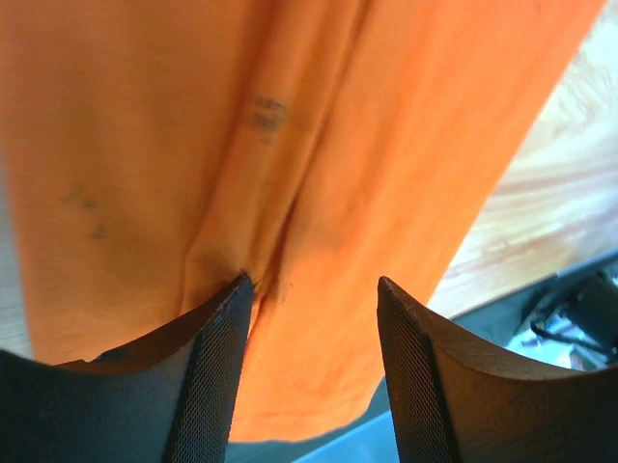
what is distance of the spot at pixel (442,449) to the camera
Roughly 2.9 inches from the viewpoint.
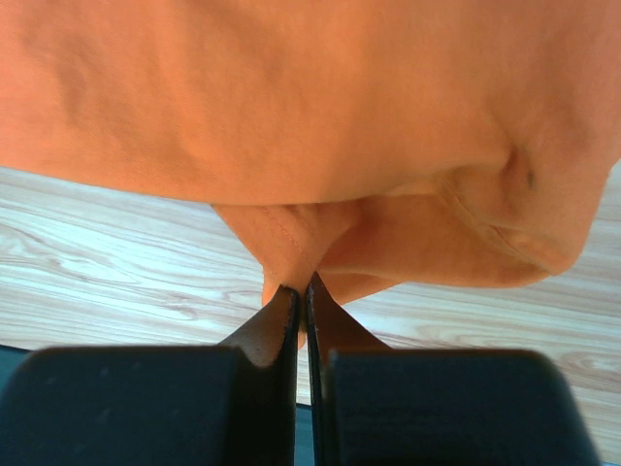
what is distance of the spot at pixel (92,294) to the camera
Roughly 8.0 inches from the viewpoint.
